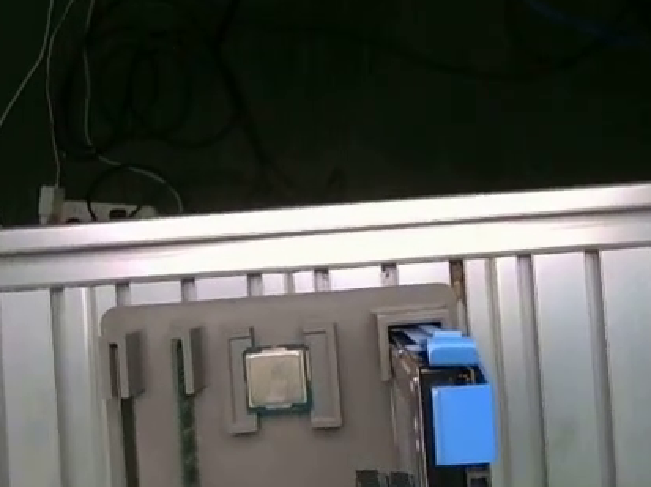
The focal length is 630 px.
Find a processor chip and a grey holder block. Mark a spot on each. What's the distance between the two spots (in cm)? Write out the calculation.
Processor chip: pixel (275, 369), depth ≈ 34.8 cm
Grey holder block: pixel (320, 333), depth ≈ 35.1 cm
Gap in the image plane ≈ 3.2 cm
Depth gap = 35.1 − 34.8 = 0.3 cm
Total distance = √(gap in the image plane² + depth gap²) = √(3.2² + 0.3²) = 3.2 cm
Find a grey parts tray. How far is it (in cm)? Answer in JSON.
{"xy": [215, 472], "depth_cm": 35.9}
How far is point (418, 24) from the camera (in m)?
1.218
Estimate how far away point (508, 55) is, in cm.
121.4
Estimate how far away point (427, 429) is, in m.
0.210
